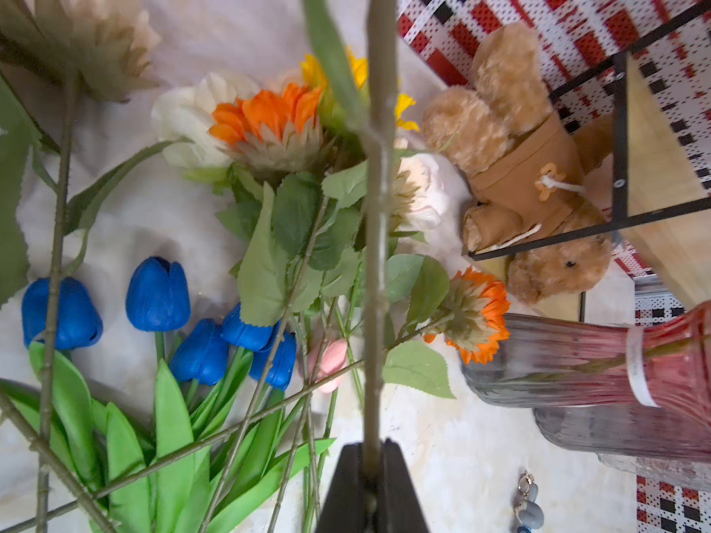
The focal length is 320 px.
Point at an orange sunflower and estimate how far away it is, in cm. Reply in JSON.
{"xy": [475, 301], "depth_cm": 30.4}
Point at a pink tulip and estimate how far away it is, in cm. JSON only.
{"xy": [333, 362], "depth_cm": 25.8}
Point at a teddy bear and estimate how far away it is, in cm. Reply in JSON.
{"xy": [494, 126], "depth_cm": 33.3}
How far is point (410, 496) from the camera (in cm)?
7.2
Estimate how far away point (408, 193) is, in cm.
28.6
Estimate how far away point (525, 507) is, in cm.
38.9
